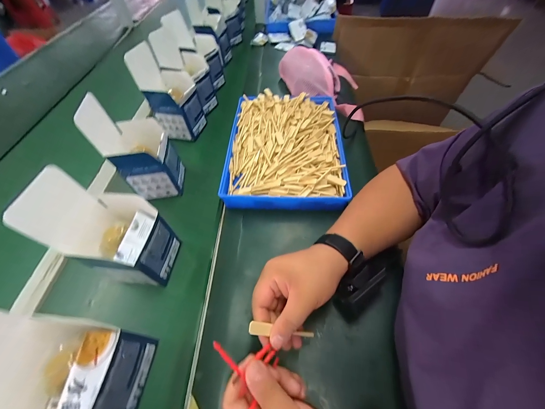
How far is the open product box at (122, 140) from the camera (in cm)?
41.3
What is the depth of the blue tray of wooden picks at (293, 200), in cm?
49.4
